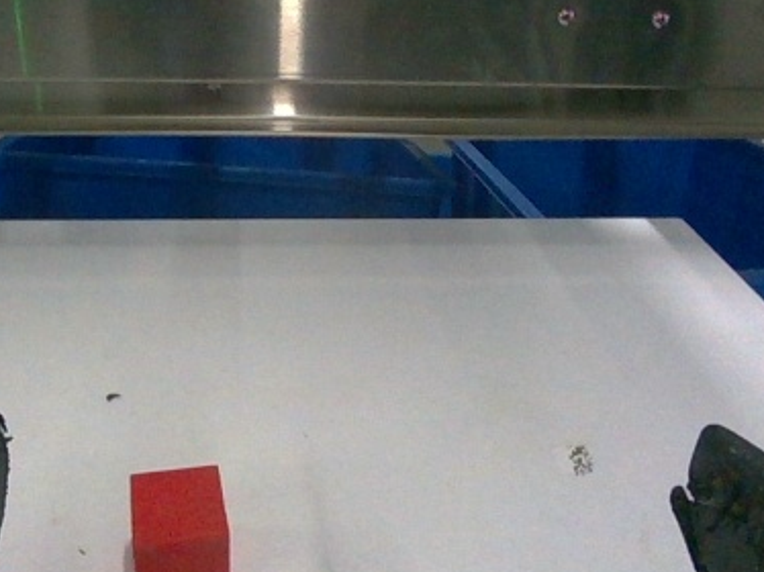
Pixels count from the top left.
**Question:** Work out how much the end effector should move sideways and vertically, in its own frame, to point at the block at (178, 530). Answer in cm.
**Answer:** The gripper should go 4.4cm to the left and 15.8cm down.

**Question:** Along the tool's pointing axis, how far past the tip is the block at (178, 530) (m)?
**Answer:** 0.128m or so.

